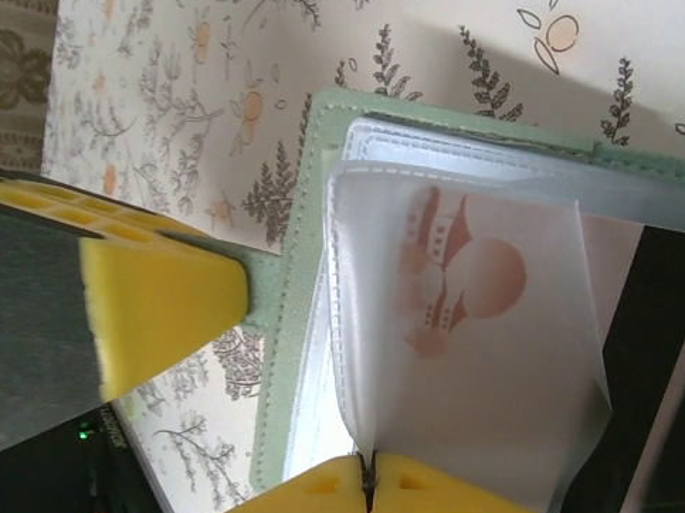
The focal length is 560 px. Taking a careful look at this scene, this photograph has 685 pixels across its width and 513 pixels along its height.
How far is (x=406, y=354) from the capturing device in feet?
0.32

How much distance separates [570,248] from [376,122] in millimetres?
44

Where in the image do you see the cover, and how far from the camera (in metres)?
[284, 302], 0.128 metres

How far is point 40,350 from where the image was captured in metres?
0.11

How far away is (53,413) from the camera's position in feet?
0.38

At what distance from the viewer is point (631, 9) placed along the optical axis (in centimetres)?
10.4

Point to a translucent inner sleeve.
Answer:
(471, 318)

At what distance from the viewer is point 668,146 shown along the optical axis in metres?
0.10

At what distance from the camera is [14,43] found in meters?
0.49

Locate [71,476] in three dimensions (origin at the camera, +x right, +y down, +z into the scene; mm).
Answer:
(-149, 122, 305)

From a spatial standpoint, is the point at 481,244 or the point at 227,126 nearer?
the point at 481,244

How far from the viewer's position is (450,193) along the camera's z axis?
0.10 m

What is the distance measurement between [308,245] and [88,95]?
1.041 ft

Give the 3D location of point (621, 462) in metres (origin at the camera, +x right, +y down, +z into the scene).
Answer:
(0.049, 0.036, 0.094)

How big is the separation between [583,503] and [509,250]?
49 mm

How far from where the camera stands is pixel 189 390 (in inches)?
9.97

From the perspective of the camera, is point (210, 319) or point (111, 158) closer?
point (210, 319)

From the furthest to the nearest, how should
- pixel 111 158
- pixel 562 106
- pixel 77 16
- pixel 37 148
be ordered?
pixel 37 148, pixel 77 16, pixel 111 158, pixel 562 106
